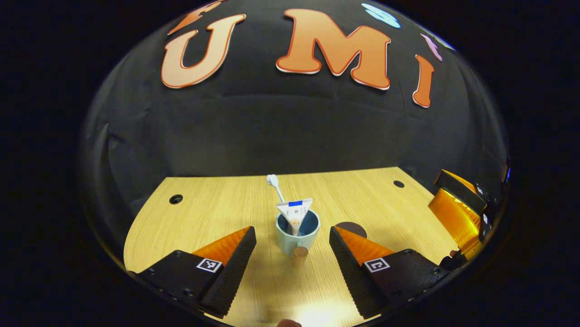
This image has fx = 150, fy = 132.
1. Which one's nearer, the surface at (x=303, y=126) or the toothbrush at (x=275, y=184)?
When the surface at (x=303, y=126) and the toothbrush at (x=275, y=184) are compared by distance to the camera, the closer is the toothbrush at (x=275, y=184).
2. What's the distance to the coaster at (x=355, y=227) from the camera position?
The scene depth at the coaster at (x=355, y=227) is 34.0 cm.
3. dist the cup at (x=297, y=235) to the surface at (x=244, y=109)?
The 3D distance between the cup at (x=297, y=235) and the surface at (x=244, y=109) comes to 41.6 cm.
